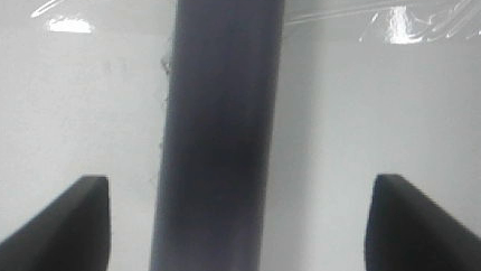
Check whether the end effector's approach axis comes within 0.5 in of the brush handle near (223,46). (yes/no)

no

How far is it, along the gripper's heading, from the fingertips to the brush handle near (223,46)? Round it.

0.04 m

